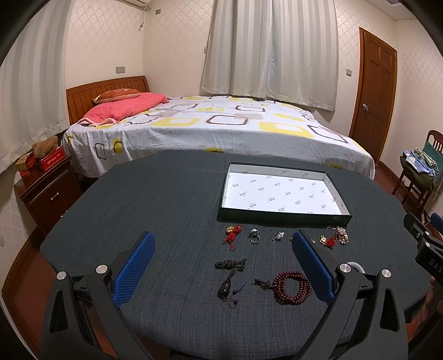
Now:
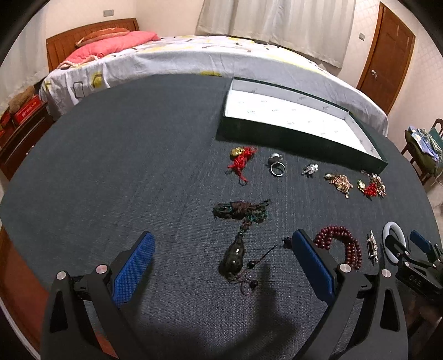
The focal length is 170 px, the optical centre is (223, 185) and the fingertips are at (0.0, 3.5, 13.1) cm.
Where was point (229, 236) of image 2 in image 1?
[223, 278]
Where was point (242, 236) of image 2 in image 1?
[230, 278]
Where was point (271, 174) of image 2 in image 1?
[251, 242]
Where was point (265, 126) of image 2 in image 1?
[249, 212]
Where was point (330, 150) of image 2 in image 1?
[298, 219]
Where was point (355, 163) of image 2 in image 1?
[321, 223]
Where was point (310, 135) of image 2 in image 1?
[282, 213]
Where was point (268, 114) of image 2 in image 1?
[255, 194]
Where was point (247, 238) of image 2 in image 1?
[233, 279]
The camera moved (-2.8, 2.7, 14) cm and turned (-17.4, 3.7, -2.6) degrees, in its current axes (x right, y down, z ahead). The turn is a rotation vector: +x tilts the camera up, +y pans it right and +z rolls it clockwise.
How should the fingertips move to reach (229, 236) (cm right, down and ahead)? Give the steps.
In image 1: (223, 278)
Lens distortion: large, but it mostly cancels out here
With the camera's turn undone = (223, 278) rotated by (17.4, -3.7, 2.6) degrees = (210, 219)
Disparity in x = 210 - 229 = -19 px
Pixels from centre = 210 - 223 = -13 px
Depth = (focal length · move right - pixels from centre · move ahead) / disparity = (170 · (-2.8) - (-13) · 14) / (-19) = (-476 - (-182)) / (-19) = -294 / (-19) = 15.5 cm
Right of the camera ≈ 0.6 cm
Down from the camera ≈ 4.9 cm
From the fingertips = (right, down, depth) - fingertips = (0.6, 4.9, 15.5) - (0.0, 3.5, 13.1) = (0.6, 1.4, 2.4) cm
Would closing now pinch that exact spot? no
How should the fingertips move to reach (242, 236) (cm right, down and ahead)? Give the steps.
In image 1: (230, 278)
Lens distortion: large, but it mostly cancels out here
With the camera's turn undone = (230, 278) rotated by (17.4, -3.7, 2.6) degrees = (216, 219)
Disparity in x = 216 - 242 = -26 px
Pixels from centre = 216 - 223 = -7 px
Depth = (focal length · move right - pixels from centre · move ahead) / disparity = (170 · (-2.8) - (-7) · 14) / (-26) = (-476 - (-98)) / (-26) = -378 / (-26) = 14.5 cm
Right of the camera ≈ 1.7 cm
Down from the camera ≈ 4.5 cm
From the fingertips = (right, down, depth) - fingertips = (1.7, 4.5, 14.5) - (0.0, 3.5, 13.1) = (1.7, 1.0, 1.4) cm
Would closing now pinch that exact spot? maybe
